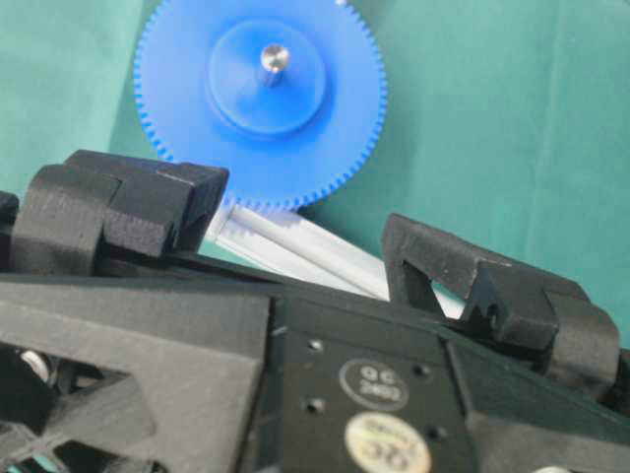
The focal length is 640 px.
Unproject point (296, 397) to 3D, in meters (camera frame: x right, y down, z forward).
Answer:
(-0.002, 0.019, 0.080)

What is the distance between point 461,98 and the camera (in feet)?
1.167

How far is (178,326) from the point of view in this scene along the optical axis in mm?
91

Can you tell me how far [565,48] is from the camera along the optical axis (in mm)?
360

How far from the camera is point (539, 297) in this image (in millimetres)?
131

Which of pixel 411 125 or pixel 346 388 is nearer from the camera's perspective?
pixel 346 388

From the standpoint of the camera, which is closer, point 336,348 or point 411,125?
point 336,348

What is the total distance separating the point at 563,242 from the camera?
34.8 cm

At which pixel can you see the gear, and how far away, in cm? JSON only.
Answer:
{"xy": [261, 107], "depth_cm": 27.9}

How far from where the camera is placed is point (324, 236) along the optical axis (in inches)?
11.98

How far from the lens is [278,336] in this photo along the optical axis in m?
0.092

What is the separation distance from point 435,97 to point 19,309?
11.88 inches

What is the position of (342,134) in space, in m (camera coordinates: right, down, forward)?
(0.014, -0.051, 0.295)

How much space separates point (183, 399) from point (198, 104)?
213 millimetres

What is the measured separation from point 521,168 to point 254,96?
0.161 m

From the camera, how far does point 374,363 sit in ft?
0.296

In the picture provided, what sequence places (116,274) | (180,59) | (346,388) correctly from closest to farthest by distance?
(346,388), (116,274), (180,59)

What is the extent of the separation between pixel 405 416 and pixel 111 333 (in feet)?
0.136
